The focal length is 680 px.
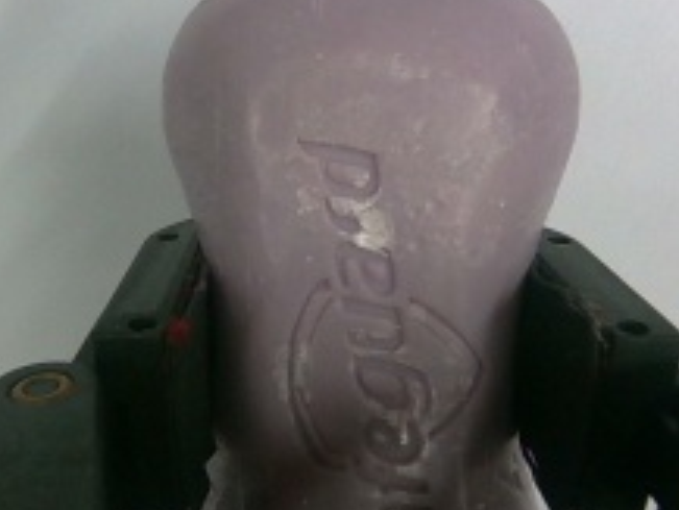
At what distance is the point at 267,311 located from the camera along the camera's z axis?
0.232ft

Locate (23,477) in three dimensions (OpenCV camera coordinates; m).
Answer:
(-0.027, 0.019, 0.055)

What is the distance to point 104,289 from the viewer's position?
6.20 inches

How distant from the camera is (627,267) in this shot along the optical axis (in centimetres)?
16.4

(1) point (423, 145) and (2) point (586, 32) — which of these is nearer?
(1) point (423, 145)

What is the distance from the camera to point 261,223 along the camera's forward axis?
6.9 cm

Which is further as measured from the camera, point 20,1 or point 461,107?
point 20,1

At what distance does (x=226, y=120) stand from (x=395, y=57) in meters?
0.02

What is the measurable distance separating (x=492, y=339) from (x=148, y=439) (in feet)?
0.13

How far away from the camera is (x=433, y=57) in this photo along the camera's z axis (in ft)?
0.22

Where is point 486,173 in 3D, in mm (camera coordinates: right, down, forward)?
(15, -8, 69)

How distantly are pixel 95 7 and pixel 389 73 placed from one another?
0.11 meters

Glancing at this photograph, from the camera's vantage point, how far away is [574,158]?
15.9 cm

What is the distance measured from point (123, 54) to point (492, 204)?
110 millimetres

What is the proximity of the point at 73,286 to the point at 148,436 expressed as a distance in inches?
3.81

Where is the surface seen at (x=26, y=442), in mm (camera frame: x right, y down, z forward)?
(-28, 17, 60)

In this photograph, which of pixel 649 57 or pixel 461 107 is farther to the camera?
pixel 649 57

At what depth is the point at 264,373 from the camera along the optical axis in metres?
0.07

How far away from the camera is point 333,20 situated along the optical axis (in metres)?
0.07

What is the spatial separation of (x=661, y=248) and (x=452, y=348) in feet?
0.37

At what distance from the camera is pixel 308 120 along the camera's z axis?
2.62 inches
